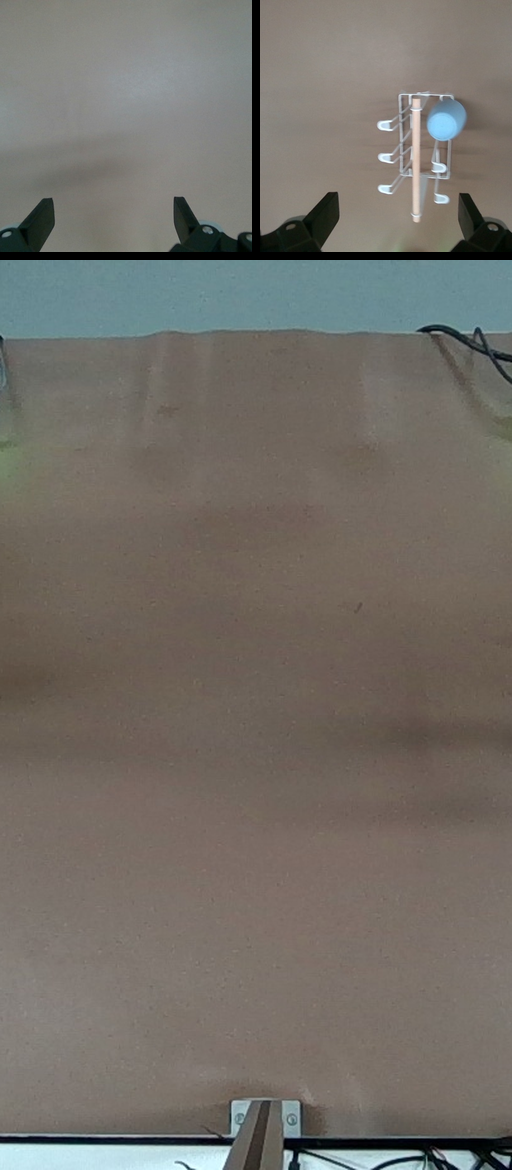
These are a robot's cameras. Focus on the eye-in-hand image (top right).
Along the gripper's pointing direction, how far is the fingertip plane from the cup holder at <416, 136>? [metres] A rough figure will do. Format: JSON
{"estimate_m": 0.20}
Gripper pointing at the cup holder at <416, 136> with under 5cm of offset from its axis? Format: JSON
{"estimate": true}
